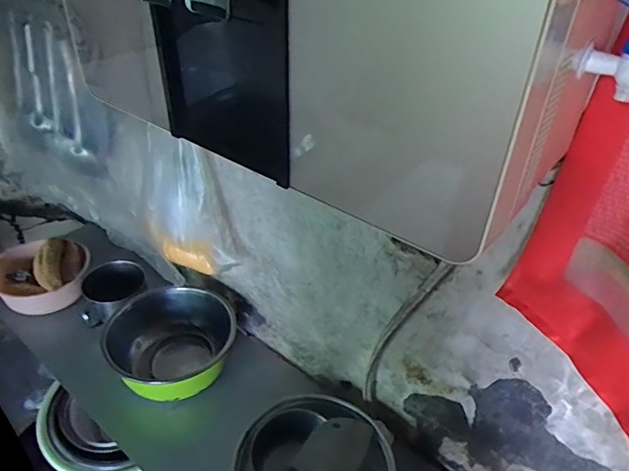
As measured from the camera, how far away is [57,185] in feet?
4.14

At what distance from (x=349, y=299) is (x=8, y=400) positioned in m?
0.96

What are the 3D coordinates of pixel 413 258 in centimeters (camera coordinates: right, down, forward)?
(14.6, 3.5, 70.1)

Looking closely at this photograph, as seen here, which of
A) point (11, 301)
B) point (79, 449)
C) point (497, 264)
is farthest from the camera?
point (11, 301)

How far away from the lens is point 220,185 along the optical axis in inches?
36.22

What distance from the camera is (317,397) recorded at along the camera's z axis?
2.883 ft

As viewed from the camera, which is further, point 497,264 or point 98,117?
point 98,117

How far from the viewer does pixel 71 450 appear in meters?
0.95

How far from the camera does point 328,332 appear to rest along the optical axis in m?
0.91

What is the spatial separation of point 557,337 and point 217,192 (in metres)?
0.62

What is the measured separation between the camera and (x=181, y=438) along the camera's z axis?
95.5 cm

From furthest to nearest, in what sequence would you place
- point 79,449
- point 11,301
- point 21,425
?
point 21,425 → point 11,301 → point 79,449

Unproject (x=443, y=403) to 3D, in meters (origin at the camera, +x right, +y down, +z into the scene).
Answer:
(0.212, 0.277, 0.781)

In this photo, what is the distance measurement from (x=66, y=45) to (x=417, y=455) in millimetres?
1190

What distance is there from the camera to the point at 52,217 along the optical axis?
149.1cm

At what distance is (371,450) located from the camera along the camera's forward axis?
31.20 inches

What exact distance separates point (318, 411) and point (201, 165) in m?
0.49

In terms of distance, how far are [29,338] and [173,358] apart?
0.36 metres

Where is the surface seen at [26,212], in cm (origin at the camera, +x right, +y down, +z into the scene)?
(-94.5, -7.4, 155.6)

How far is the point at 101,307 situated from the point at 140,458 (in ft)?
1.07

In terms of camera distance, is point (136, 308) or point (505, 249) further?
point (136, 308)

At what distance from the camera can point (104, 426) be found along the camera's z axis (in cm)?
96.9
